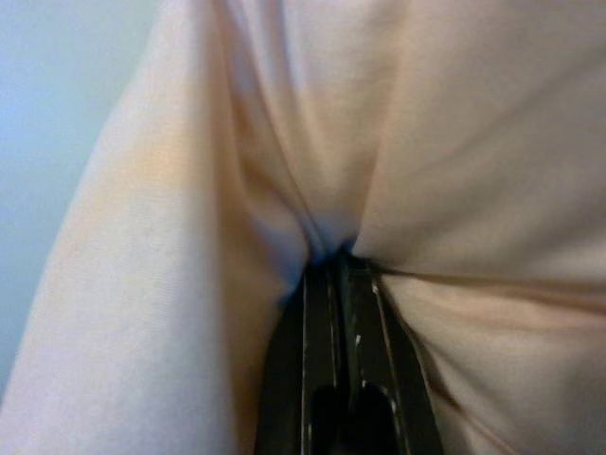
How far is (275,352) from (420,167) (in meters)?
0.044

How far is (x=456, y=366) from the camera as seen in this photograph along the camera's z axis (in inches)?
2.93

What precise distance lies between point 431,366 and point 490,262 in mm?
25

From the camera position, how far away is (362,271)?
0.277 feet

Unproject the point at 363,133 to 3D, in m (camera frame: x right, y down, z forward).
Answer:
(0.011, -0.018, 0.075)

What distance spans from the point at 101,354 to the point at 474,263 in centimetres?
6.9

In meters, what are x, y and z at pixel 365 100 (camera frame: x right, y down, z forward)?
(0.011, -0.024, 0.072)

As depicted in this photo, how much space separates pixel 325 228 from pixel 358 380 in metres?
0.034

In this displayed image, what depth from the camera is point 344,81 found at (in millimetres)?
71

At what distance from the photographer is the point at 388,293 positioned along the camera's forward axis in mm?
85

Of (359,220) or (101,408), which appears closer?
(101,408)

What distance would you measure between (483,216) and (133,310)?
0.210 feet

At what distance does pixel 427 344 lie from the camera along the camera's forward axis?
0.258 ft

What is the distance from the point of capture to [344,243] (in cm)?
9.1

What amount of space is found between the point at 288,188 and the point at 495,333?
4.9 centimetres

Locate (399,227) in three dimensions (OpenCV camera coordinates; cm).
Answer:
(1.9, 0.0, 7.8)

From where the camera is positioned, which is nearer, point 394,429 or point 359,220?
point 394,429

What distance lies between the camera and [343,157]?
0.254ft

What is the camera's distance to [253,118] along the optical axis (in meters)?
0.082

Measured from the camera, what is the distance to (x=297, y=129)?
79mm
